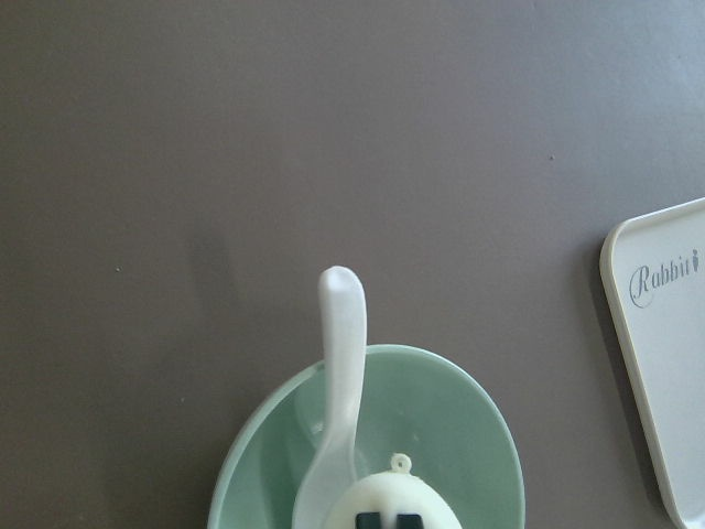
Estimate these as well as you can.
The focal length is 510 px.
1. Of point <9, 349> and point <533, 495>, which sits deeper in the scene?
Point <533, 495>.
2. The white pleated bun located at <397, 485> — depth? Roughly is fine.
6 inches.
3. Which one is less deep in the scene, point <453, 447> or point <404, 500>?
Point <404, 500>.
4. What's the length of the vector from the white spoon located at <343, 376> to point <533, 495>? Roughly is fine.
7 inches.
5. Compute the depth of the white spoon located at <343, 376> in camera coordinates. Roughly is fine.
8 inches.
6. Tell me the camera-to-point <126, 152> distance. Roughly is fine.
9 inches.
